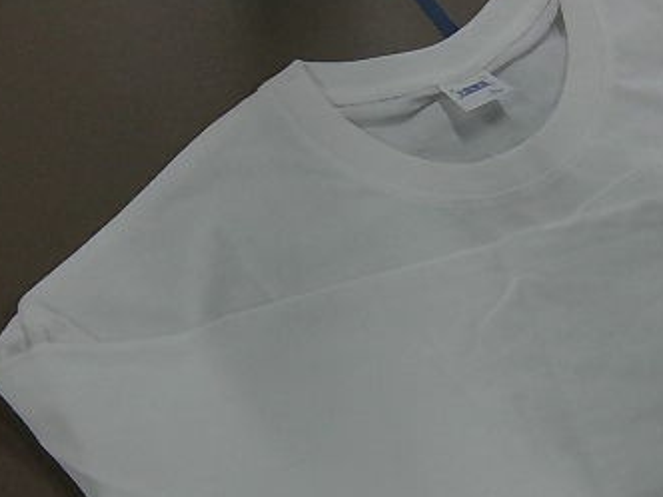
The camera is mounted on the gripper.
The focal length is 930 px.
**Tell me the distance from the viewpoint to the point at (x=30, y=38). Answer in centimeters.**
~47.3 centimetres

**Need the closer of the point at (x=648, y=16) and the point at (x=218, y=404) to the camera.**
the point at (x=218, y=404)

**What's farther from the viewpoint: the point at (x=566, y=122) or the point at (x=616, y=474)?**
the point at (x=566, y=122)

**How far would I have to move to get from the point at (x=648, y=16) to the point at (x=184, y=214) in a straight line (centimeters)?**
~28.3 centimetres

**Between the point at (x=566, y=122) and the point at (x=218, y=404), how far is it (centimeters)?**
~23.2 centimetres

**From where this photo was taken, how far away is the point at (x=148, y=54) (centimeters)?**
~47.6 centimetres

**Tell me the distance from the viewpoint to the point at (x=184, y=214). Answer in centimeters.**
~43.3 centimetres

